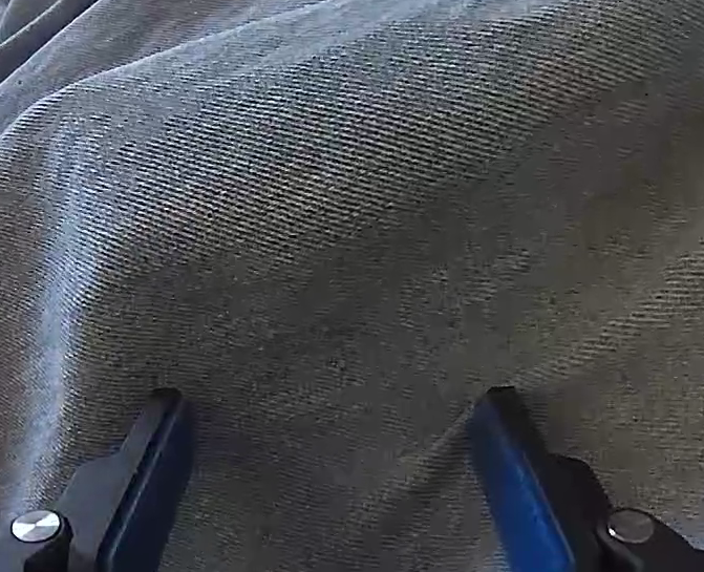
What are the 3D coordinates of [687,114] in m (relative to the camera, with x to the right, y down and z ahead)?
(0.056, -0.027, 0.094)

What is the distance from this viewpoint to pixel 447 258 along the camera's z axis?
0.10 metres

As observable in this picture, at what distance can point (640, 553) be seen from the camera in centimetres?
7.1

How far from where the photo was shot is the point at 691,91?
3.66 inches

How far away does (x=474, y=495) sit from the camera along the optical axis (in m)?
0.10

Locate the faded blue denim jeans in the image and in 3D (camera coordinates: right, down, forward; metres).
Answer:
(521, 159), at (0.027, -0.020, 0.098)

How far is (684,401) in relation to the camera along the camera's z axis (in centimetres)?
9.3

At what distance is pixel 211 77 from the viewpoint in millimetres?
117

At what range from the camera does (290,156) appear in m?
0.10

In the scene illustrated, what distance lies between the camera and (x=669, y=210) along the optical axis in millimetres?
97

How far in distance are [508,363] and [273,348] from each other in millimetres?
40

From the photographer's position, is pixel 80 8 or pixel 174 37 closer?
pixel 174 37

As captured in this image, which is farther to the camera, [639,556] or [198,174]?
[198,174]

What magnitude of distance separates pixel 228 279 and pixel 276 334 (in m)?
0.01

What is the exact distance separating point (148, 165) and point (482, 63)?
6.3 centimetres

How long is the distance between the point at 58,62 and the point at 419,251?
165 mm

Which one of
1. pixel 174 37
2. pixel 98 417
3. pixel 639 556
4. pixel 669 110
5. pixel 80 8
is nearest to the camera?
pixel 639 556

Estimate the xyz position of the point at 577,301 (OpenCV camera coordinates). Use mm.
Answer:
(37, 3, 101)
